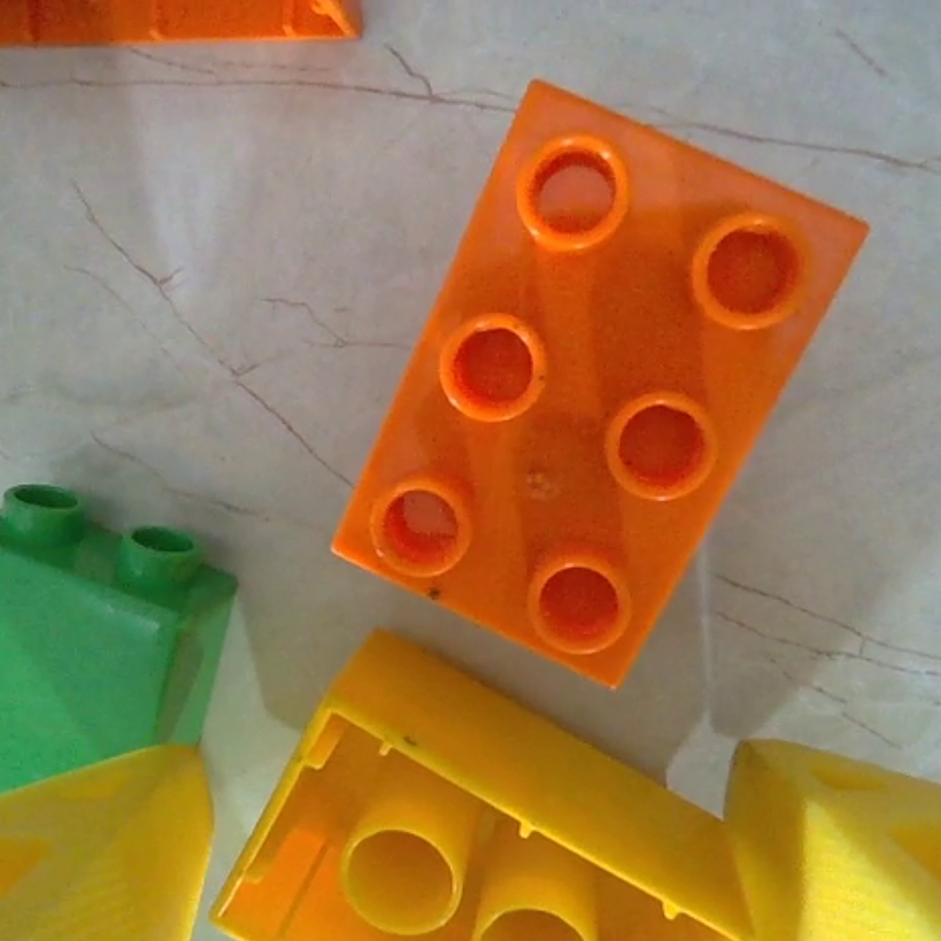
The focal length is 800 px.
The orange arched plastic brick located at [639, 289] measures 3.0 centimeters across.
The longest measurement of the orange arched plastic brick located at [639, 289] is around 4.6 centimeters.
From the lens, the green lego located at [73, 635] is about 9.1 centimeters away.
